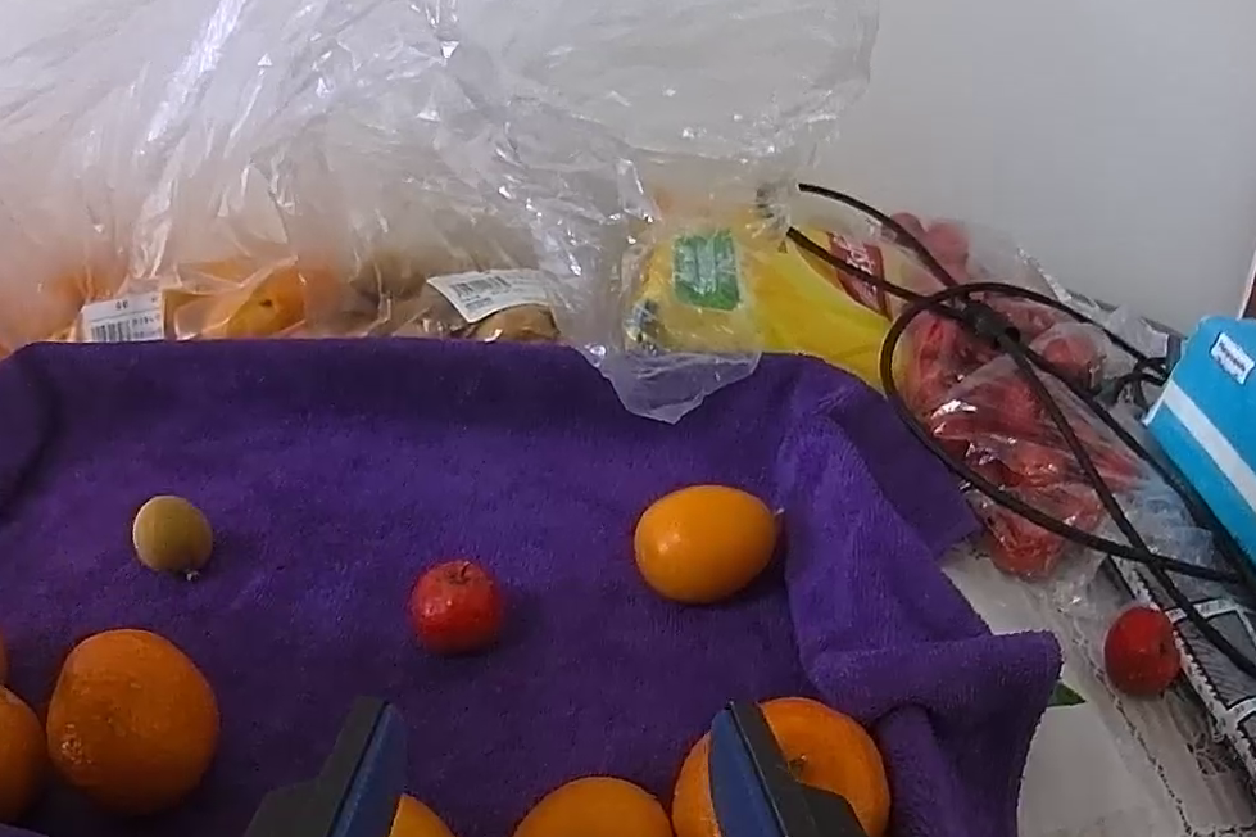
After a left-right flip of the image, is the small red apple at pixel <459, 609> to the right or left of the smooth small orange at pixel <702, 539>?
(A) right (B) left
(A)
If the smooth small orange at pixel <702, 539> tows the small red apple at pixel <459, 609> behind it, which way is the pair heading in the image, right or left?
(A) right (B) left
(A)
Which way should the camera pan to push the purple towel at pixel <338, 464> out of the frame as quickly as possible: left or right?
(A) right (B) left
(A)
